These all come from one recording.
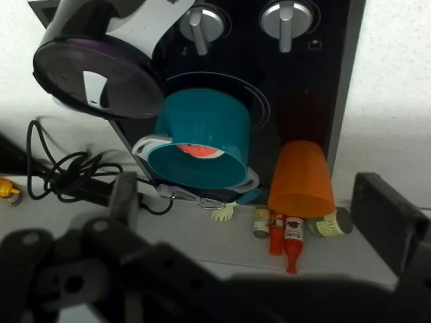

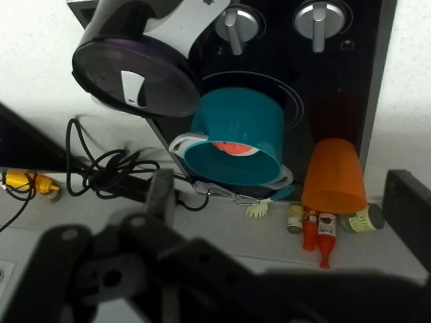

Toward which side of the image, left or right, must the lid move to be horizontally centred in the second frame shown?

right

